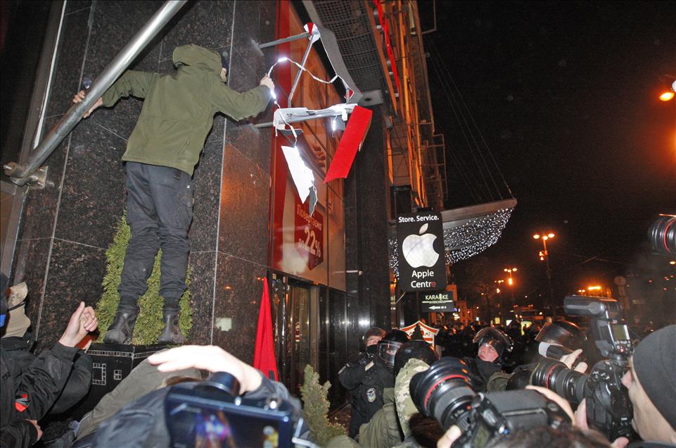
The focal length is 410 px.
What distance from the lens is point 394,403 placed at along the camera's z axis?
140 inches

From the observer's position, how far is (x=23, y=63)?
391 cm

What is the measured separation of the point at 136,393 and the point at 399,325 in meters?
12.0

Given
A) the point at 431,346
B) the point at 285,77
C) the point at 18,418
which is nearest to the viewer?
the point at 18,418

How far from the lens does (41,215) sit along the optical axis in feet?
11.3

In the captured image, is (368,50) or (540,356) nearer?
(540,356)

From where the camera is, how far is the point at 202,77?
12.0ft

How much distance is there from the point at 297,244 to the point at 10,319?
4836 mm

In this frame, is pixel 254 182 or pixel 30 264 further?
pixel 254 182

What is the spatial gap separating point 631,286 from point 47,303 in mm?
26433

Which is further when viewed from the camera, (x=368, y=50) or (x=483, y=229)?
(x=483, y=229)

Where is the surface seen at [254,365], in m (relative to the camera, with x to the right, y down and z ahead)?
(-0.89, 1.51, 4.40)

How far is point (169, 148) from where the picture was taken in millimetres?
3432

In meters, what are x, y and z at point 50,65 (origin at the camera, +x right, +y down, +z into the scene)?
(-2.73, -1.50, 3.92)

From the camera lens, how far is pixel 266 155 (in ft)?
17.9

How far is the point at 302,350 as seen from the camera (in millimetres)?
7574

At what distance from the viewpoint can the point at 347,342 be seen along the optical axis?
381 inches

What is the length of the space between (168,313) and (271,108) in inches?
128

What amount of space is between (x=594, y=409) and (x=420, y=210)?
933cm

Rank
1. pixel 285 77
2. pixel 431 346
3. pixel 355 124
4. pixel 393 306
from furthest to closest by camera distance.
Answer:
pixel 393 306 > pixel 285 77 > pixel 355 124 > pixel 431 346

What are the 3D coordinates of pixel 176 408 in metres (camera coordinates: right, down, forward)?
(-0.44, 0.50, 1.13)

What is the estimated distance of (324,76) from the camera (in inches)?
402

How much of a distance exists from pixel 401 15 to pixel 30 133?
17355 mm
